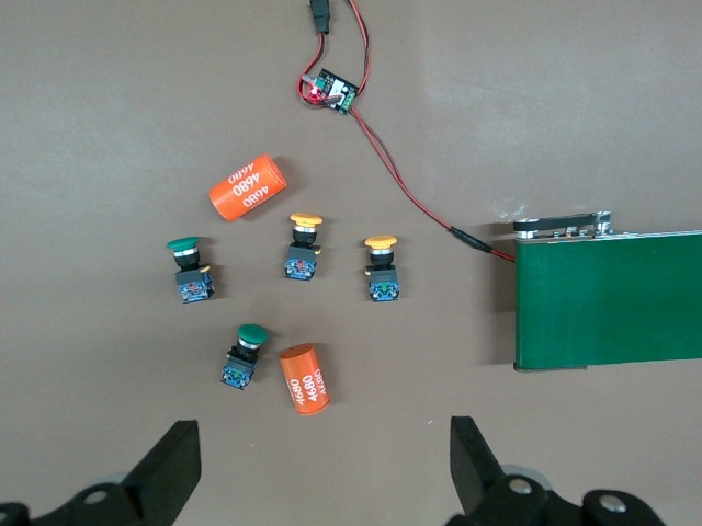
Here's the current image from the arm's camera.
[request] Suppose the picture is drawn on a screen starting at its bottom row. Which shows up first, the green-capped button near (255, 334) or the yellow button near (378, 241)?
Options: the green-capped button | the yellow button
[reply] the green-capped button
[request] Would the left-right distance between the yellow button near (378, 241) and the orange cylinder near (257, 181) start shrinking if the yellow button near (378, 241) rolled toward the right of the picture?
Options: no | yes
[reply] no
[request] To move the orange cylinder near (257, 181) onto the spot of the yellow button near (378, 241) by the shortest path, which way does it go in the image, left or right?
Options: right | left
[reply] right
